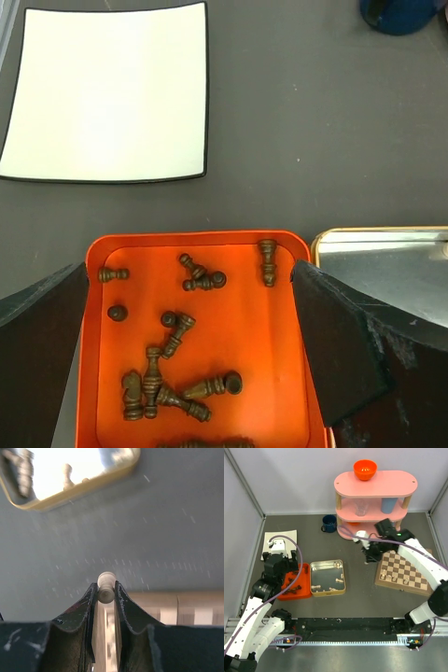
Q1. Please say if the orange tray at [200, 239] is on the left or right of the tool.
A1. right

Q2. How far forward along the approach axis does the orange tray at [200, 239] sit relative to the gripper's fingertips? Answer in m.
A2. 0.117 metres

